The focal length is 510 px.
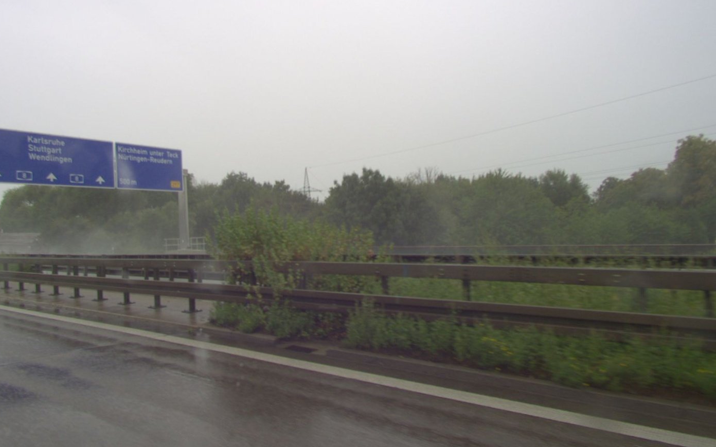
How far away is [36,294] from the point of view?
14434 millimetres

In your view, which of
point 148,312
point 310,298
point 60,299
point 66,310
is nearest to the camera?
point 310,298

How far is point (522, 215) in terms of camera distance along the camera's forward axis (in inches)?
1832

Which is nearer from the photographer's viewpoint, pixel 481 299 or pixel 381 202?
pixel 481 299

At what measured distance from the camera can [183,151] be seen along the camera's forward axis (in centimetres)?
4496

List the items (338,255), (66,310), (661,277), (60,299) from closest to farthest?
(661,277), (338,255), (66,310), (60,299)

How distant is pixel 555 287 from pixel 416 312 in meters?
2.03

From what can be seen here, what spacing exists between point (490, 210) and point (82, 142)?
35.6m

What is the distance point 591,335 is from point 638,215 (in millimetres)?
74887

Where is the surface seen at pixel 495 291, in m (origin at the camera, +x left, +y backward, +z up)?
(-2.09, -8.12, -1.02)

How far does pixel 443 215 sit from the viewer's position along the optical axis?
56.9m

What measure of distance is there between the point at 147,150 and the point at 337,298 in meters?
40.1

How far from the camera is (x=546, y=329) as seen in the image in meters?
5.74

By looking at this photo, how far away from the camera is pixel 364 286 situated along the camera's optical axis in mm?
9170

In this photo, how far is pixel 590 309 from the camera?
222 inches

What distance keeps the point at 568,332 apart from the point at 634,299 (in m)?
1.08

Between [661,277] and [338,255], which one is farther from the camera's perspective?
[338,255]

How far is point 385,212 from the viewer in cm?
5185

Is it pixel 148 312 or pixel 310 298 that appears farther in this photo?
pixel 148 312

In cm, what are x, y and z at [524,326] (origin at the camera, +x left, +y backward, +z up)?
(-183, -591, -112)

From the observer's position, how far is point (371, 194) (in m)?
51.8

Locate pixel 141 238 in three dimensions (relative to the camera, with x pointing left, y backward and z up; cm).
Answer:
(2912, -6634, -195)

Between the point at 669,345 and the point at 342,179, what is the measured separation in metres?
50.5
